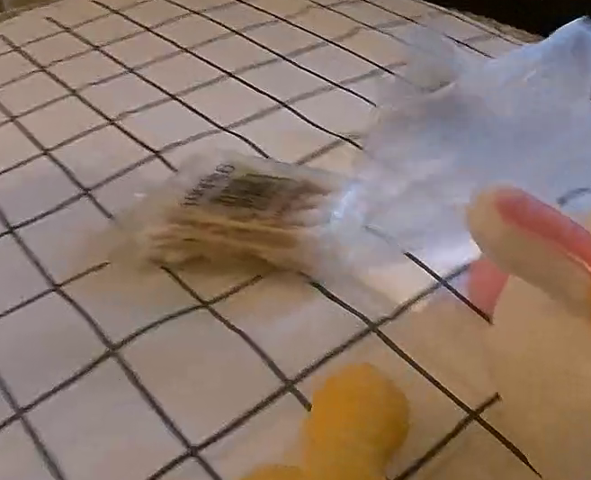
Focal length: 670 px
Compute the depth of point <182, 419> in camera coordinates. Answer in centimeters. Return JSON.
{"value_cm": 20.1}

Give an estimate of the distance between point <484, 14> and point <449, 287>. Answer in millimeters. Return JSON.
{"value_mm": 310}

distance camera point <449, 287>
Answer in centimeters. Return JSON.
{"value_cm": 24.7}

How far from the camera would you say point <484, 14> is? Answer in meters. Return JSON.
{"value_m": 0.477}

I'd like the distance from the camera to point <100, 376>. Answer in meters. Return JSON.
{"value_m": 0.212}

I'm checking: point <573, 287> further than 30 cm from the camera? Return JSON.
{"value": false}

